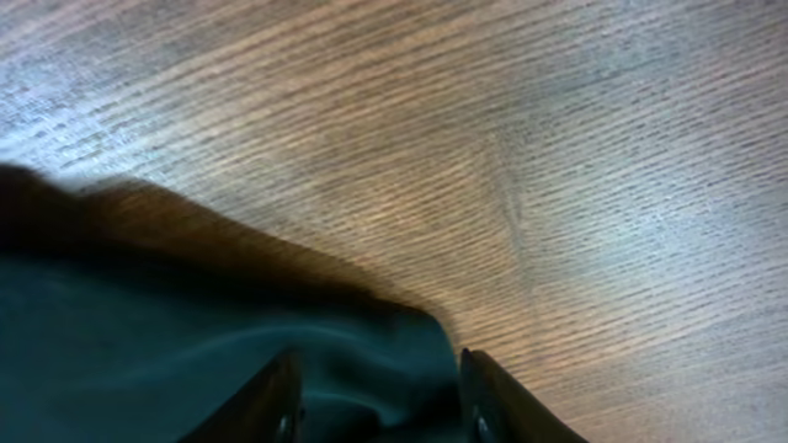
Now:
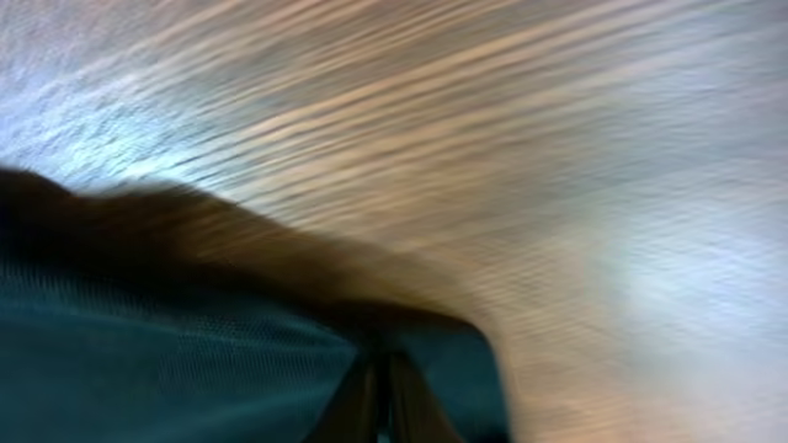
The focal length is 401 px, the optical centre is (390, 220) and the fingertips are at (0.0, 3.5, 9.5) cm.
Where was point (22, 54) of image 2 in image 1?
out of view
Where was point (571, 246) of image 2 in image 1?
[462, 171]
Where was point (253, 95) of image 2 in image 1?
[159, 40]
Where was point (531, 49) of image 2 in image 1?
out of view
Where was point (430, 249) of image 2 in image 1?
[338, 181]
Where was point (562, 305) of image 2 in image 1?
[459, 226]
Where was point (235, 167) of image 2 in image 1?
[149, 113]
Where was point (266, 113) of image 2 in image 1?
[174, 58]
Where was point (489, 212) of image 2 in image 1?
[388, 142]
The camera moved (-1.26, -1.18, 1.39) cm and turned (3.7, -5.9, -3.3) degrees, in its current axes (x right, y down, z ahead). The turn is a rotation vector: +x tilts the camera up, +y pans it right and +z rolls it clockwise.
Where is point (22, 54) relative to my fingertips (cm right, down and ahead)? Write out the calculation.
In image 1: out of view, so can't triangulate
Estimated depth ≈ 9.2 cm
Right of the camera = (x − centre x) × depth / focal length = (22 − 390) × 9.2 / 401 = -8.4 cm
Down from the camera = (y − centre y) × depth / focal length = (54 − 220) × 9.2 / 401 = -3.8 cm
Offset = (right, down, depth) − fingertips = (-8.4, -3.8, 9.2) − (0.0, 3.5, 9.5) = (-8.4, -7.3, -0.3) cm
Between the fingers? no
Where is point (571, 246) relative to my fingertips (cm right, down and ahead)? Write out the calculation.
In image 1: (462, 171)
Lens distortion: small
Without the rotation = (462, 171) rotated by (-3.7, 5.9, 3.3) degrees = (507, 202)
Parallax in x = 507 − 571 = -64 px
Pixels from centre = 507 − 390 = 117 px
Depth = (focal length × move right − pixels from centre × move ahead) / parallax = (401 × (-1.26) − 117 × 1.39) / (-64) = (-505.26 − 162.63) / (-64) = -667.89 / (-64) = 10.4 cm
Right of the camera = (x − centre x) × depth / focal length = (571 − 390) × 10.4 / 401 = 4.7 cm
Down from the camera = (y − centre y) × depth / focal length = (246 − 220) × 10.4 / 401 = 0.7 cm
Offset = (right, down, depth) − fingertips = (4.7, 0.7, 10.4) − (0.0, 3.5, 9.5) = (4.7, -2.8, 0.9) cm
Between the fingers? no
